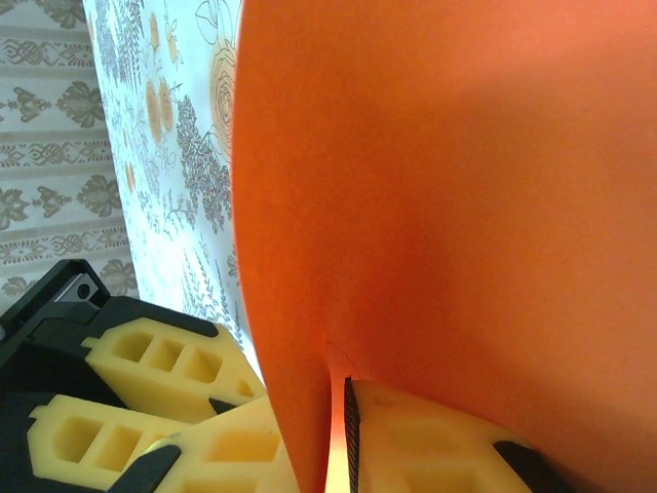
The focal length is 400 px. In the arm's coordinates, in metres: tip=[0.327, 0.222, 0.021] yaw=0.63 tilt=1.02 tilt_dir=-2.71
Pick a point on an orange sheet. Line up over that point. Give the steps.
Orange sheet: at (446, 159)
Spot straight below the gripper: (339, 397)
Offset right in the picture ~ 0.022 m
Offset up in the picture ~ 0.056 m
Picture right, in the arm's axes = (cos(yaw), sin(yaw)) = (cos(0.63), sin(0.63)) = (0.808, 0.589)
Picture up, in the arm's axes = (-sin(yaw), cos(yaw)) = (-0.589, 0.808)
Move = offset right * picture right + offset up * picture up = 0.022 * (0.808, 0.589) + 0.056 * (-0.589, 0.808) = (-0.015, 0.058) m
Target = tip + move = (0.327, 0.222) + (-0.015, 0.058) = (0.312, 0.280) m
Distance to move = sqrt((-0.015)**2 + 0.058**2) = 0.060 m
Lined up before moving (within 0.02 m)? 0.060 >= 0.02, so no
